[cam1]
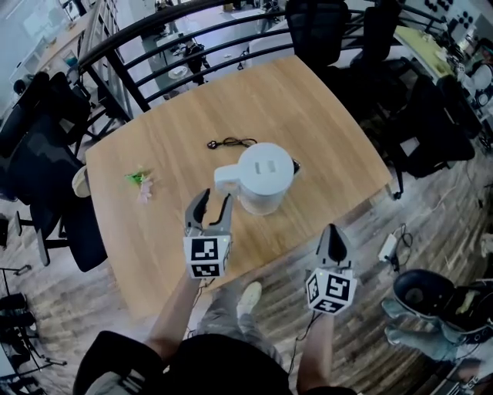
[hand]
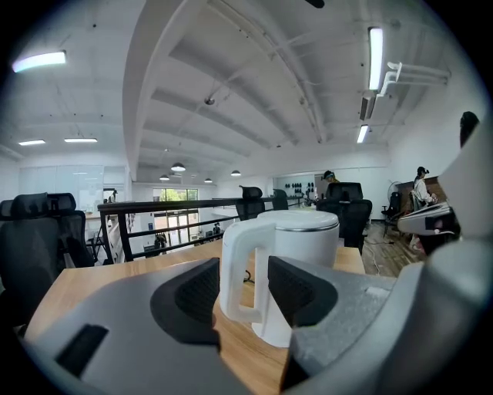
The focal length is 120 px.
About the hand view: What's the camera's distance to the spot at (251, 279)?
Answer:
39 cm
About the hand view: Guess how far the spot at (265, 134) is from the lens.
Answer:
460 cm
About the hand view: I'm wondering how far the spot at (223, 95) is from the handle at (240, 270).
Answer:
357 cm
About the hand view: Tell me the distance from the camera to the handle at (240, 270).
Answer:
12 cm
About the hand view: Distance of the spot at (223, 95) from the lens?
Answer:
239 cm
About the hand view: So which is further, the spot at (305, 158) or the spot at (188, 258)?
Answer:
the spot at (305, 158)
